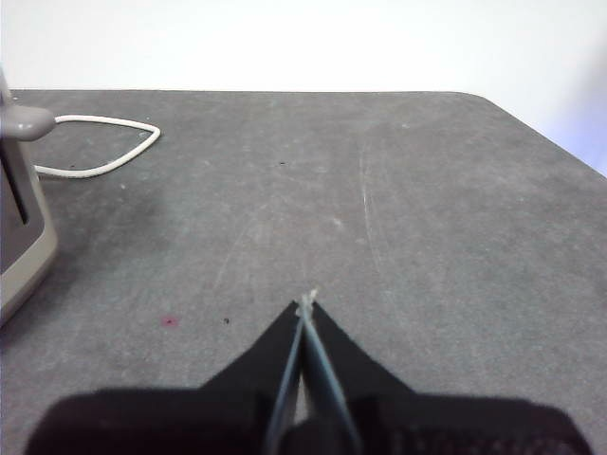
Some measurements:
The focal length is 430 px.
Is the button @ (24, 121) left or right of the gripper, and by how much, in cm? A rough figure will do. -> It comes to 15 cm to the left.
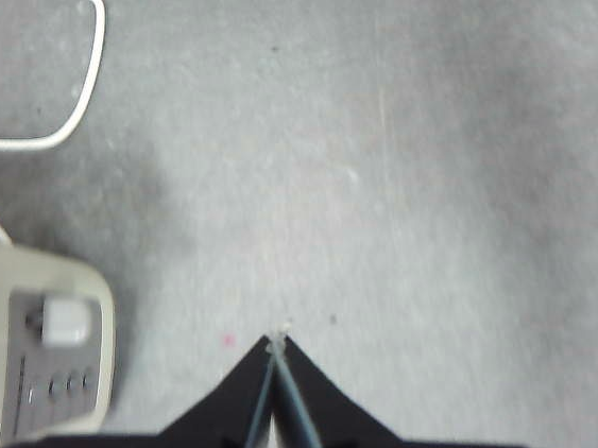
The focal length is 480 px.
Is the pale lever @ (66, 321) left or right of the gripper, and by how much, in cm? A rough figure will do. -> It comes to 12 cm to the left.
